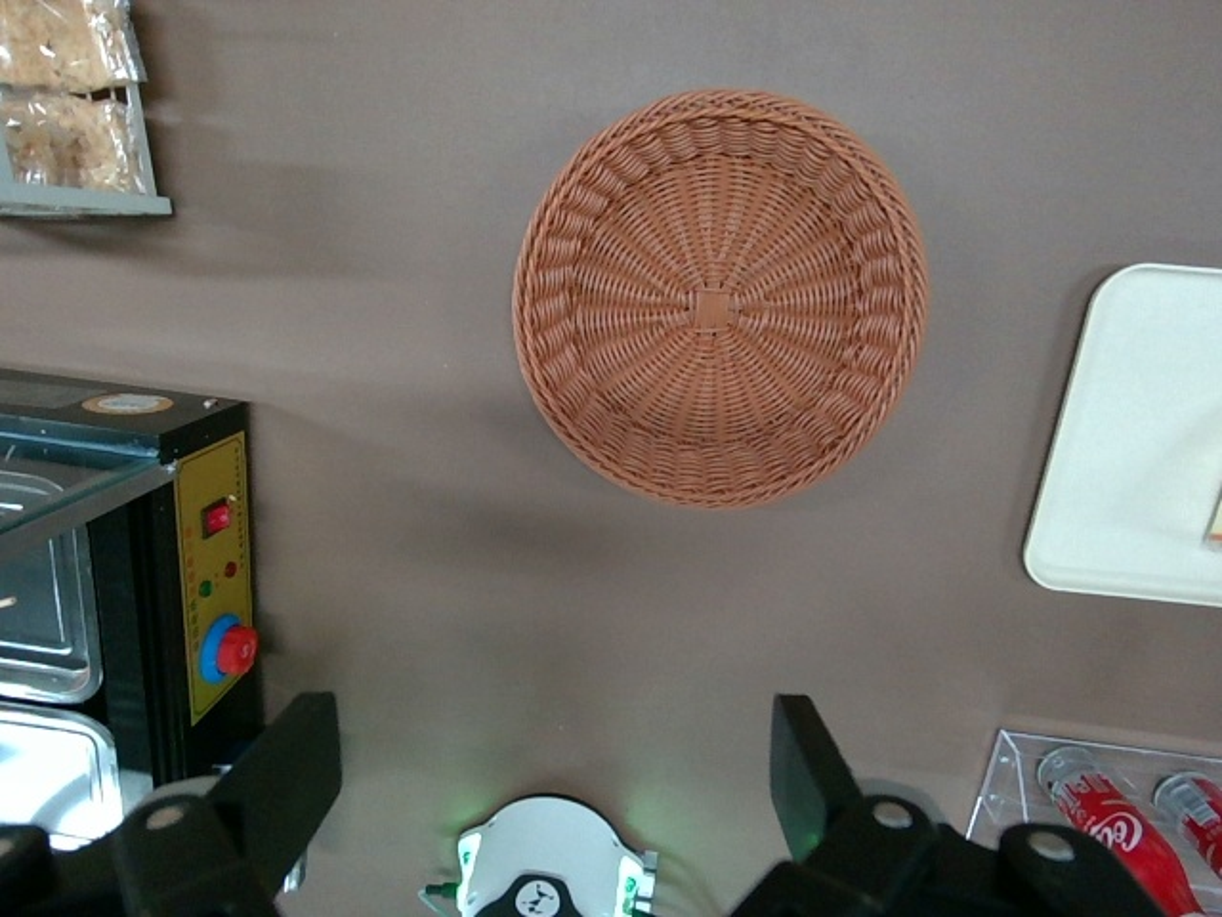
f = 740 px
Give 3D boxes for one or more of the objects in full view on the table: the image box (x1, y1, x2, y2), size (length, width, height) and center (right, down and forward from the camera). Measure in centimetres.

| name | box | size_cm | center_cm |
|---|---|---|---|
| brown wicker basket | [514, 90, 926, 508] | [28.1, 28.0, 6.1] | [7.8, -10.9, 55.2] |

